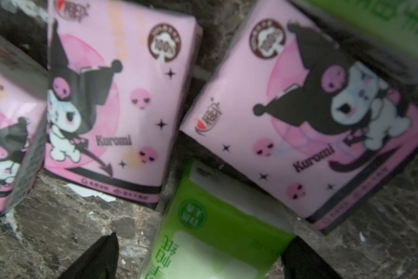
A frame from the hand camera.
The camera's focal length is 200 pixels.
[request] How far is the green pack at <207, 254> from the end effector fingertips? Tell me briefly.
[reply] Right now, the green pack at <207, 254> is 0.9 cm from the gripper tips.
